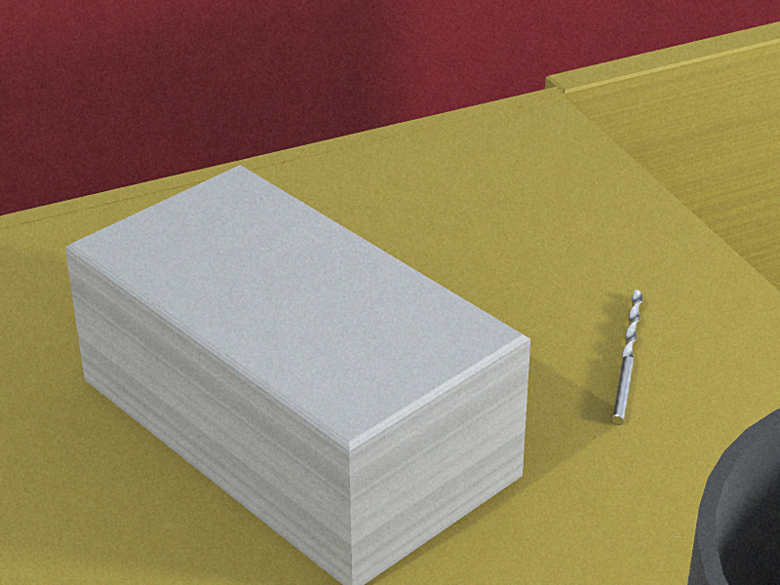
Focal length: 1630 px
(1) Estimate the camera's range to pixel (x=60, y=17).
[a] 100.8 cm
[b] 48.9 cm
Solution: a
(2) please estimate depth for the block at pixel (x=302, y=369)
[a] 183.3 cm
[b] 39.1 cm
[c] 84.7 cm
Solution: b
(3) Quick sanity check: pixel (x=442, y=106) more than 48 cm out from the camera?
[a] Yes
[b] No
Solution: a
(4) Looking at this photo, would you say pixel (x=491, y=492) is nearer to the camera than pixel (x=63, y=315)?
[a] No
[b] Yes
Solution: b
